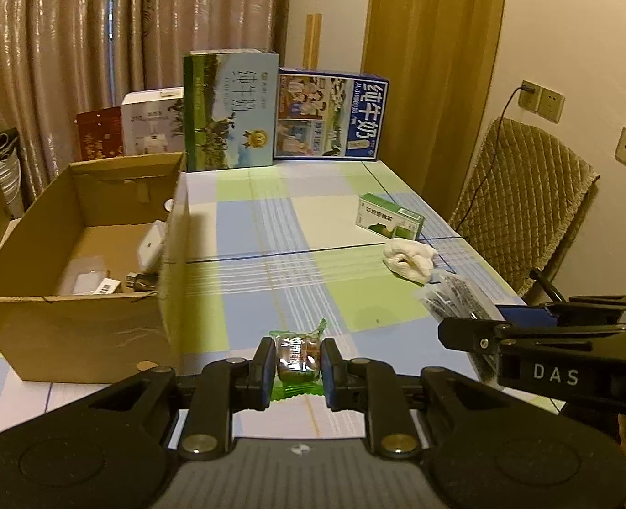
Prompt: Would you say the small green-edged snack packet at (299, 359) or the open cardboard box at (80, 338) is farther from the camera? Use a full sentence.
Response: As for the small green-edged snack packet at (299, 359) and the open cardboard box at (80, 338), the farther away is the open cardboard box.

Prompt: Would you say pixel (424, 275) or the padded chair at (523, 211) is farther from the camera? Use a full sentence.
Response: As for pixel (424, 275) and the padded chair at (523, 211), the farther away is the padded chair at (523, 211).

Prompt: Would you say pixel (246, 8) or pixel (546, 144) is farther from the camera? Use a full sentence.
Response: As for pixel (246, 8) and pixel (546, 144), the farther away is pixel (246, 8).

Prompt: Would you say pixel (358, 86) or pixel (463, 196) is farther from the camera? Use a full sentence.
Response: As for pixel (358, 86) and pixel (463, 196), the farther away is pixel (463, 196).

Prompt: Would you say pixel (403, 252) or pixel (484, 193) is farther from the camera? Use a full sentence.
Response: As for pixel (403, 252) and pixel (484, 193), the farther away is pixel (484, 193).

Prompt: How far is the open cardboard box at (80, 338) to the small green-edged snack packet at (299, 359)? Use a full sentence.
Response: The segment joining the open cardboard box at (80, 338) and the small green-edged snack packet at (299, 359) has a length of 24.9 cm.

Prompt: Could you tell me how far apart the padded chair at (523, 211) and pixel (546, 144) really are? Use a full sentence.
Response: The segment joining the padded chair at (523, 211) and pixel (546, 144) has a length of 21.8 cm.

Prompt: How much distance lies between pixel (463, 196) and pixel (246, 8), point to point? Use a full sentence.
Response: Pixel (463, 196) and pixel (246, 8) are 128.3 cm apart.

